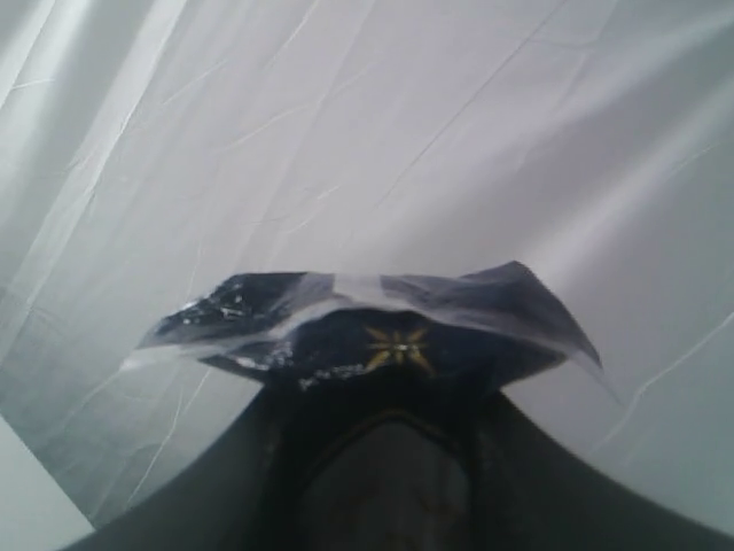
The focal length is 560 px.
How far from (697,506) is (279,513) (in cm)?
58.8

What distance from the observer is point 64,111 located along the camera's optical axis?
0.913 m

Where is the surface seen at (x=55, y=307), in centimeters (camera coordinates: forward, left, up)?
(90.3, 49.0, -8.8)

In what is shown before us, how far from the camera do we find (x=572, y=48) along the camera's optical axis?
610 millimetres

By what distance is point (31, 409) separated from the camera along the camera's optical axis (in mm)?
904

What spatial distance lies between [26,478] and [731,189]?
857 mm

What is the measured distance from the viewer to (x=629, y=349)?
1.852 ft

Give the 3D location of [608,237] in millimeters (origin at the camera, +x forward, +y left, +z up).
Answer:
(579, -248, 15)

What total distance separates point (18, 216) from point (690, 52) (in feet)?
3.235

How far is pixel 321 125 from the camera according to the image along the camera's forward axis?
0.719 m

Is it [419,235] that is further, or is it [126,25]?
[126,25]

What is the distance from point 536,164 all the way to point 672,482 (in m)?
0.339

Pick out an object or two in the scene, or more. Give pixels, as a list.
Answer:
- dark-ended clear spaghetti packet (379, 327)

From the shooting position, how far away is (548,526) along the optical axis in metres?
0.061

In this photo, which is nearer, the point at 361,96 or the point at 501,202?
the point at 501,202

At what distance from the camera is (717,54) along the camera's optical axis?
56.0 centimetres

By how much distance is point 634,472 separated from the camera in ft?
1.823

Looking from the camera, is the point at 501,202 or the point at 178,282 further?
the point at 178,282
